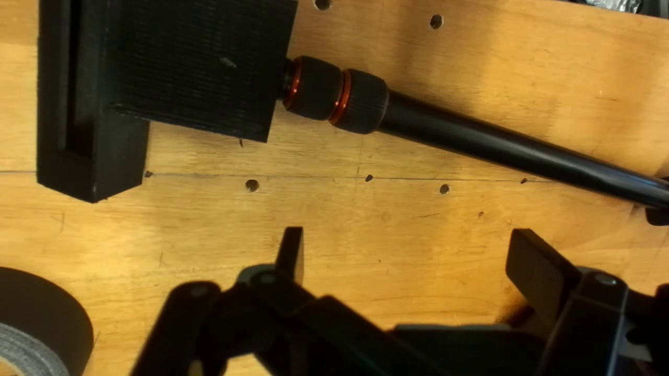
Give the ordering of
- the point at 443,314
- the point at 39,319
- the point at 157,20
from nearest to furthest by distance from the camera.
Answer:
the point at 157,20, the point at 39,319, the point at 443,314

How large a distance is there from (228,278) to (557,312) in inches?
9.54

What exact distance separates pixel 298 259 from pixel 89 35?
15.0cm

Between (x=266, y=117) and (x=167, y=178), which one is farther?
(x=167, y=178)

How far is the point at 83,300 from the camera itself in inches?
11.23

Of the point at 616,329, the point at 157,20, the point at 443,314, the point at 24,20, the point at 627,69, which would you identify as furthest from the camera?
the point at 443,314

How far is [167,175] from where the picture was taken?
0.26 metres

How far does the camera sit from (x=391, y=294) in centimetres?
35.6

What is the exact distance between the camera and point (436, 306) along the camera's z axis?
14.85 inches

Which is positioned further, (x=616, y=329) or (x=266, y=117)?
(x=266, y=117)

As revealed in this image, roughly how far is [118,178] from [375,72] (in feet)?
0.58

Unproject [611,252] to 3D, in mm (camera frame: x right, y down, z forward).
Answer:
(293, 66, 409)

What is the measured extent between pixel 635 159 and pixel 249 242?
363 millimetres

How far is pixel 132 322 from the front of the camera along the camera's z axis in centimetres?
30.3

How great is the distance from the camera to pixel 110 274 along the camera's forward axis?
0.28 m

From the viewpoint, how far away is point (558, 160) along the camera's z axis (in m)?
0.29

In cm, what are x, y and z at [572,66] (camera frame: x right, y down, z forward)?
(18.7, -9.8, 30.5)

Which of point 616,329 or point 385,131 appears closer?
point 616,329

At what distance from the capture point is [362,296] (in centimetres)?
35.0

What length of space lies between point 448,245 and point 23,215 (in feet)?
1.06

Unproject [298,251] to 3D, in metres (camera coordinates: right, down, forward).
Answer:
(-0.013, 0.022, 0.135)

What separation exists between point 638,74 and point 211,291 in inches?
15.08

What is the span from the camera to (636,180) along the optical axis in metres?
0.32
